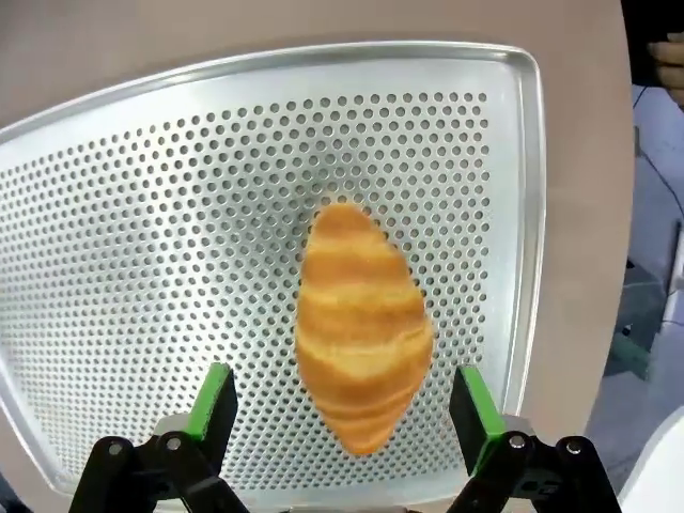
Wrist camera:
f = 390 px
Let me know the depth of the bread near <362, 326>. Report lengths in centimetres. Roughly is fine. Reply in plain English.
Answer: It's 17 cm away.
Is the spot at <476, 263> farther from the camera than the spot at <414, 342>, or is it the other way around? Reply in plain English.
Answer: The spot at <476, 263> is the more distant one.
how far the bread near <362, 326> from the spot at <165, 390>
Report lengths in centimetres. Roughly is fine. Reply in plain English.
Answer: Roughly 15 cm in a straight line.
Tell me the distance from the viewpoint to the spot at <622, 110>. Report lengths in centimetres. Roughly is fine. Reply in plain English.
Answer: Estimated at 18 cm.
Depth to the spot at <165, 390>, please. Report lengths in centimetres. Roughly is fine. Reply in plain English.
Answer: About 22 cm.
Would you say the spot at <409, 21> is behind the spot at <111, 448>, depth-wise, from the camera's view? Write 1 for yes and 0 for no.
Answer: 1
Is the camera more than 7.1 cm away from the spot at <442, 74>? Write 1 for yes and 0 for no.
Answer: 1
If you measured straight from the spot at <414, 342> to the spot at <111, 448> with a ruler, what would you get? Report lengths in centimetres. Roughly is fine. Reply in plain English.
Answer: Roughly 13 cm.
